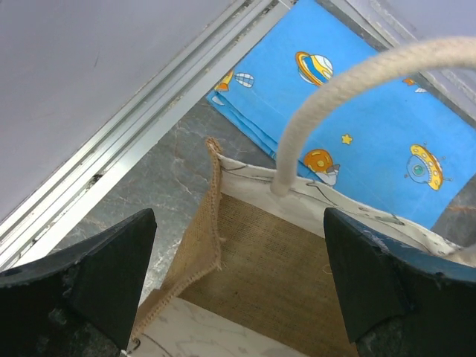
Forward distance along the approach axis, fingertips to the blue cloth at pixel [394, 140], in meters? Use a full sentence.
The approach-axis offset between the TCP and the blue cloth at pixel [394, 140] is 0.162m.
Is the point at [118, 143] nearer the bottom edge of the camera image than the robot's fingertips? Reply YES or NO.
NO.
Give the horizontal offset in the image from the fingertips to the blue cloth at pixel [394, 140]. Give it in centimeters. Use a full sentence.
The TCP must translate sideways to align with the blue cloth at pixel [394, 140], by 17.8cm right.
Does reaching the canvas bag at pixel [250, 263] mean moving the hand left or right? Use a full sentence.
In the photo, the canvas bag at pixel [250, 263] is found to the right of the gripper.
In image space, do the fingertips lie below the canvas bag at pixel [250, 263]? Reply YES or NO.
NO.
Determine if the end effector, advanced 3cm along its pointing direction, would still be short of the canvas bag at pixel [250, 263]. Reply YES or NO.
YES
